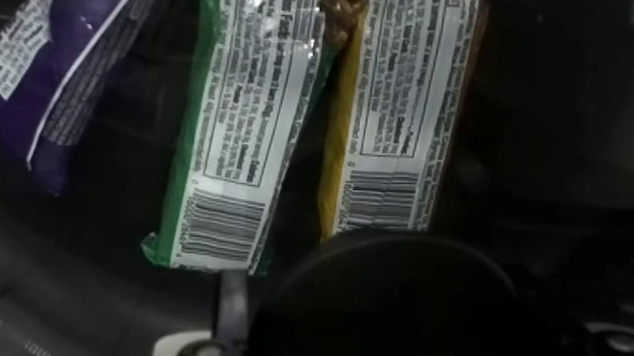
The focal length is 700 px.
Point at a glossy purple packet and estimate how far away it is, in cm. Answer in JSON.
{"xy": [56, 58], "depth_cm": 19.9}
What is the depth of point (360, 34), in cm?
21.4
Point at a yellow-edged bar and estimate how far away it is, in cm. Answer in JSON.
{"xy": [403, 88], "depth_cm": 22.0}
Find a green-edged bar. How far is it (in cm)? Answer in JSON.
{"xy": [243, 97], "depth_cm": 21.4}
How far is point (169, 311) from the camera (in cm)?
29.2
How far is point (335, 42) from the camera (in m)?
0.211
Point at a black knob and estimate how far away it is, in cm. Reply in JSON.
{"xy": [381, 326], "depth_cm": 14.7}
